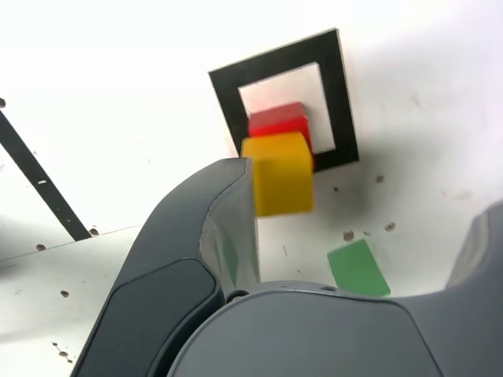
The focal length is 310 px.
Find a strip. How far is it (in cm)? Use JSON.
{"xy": [39, 181], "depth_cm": 27.8}
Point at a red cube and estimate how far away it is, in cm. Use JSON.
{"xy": [277, 121], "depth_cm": 21.0}
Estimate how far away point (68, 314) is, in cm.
36.4
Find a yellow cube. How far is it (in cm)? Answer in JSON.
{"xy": [279, 172], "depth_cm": 17.9}
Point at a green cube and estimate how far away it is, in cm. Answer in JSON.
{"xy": [358, 268], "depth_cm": 29.6}
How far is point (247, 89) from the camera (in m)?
0.235
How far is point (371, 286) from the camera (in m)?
0.283
